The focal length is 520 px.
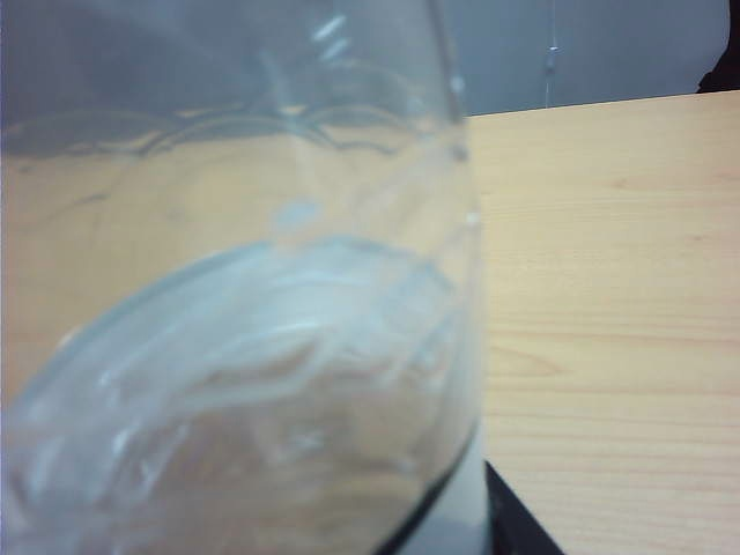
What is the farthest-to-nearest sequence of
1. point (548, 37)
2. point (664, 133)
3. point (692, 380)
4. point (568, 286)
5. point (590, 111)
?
point (548, 37) → point (590, 111) → point (664, 133) → point (568, 286) → point (692, 380)

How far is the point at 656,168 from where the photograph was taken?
14.70 inches

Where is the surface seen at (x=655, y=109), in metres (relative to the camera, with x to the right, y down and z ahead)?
(0.248, -0.148, 0.470)

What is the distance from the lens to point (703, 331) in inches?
9.24

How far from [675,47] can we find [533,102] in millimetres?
384

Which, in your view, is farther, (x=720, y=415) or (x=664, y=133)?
(x=664, y=133)

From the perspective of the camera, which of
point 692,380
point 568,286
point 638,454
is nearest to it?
point 638,454

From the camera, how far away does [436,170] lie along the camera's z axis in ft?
1.333

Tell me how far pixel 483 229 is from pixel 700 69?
4.748 feet

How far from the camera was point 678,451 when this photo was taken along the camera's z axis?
0.188m

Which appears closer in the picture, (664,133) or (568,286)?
(568,286)

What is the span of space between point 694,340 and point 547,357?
0.063 metres

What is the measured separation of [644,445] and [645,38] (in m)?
1.553

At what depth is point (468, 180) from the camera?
41.1 centimetres

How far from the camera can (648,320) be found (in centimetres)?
24.6

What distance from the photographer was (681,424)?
197 mm

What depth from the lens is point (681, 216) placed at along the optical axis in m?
0.315

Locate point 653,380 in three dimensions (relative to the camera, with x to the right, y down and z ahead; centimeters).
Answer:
(11.3, 4.3, 21.6)

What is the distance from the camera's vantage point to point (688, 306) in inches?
9.82

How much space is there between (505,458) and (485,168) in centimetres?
27.9

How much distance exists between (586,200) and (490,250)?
8.4 centimetres

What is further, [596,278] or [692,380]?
[596,278]

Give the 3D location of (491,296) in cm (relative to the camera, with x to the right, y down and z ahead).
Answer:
(6.2, 1.1, 28.1)
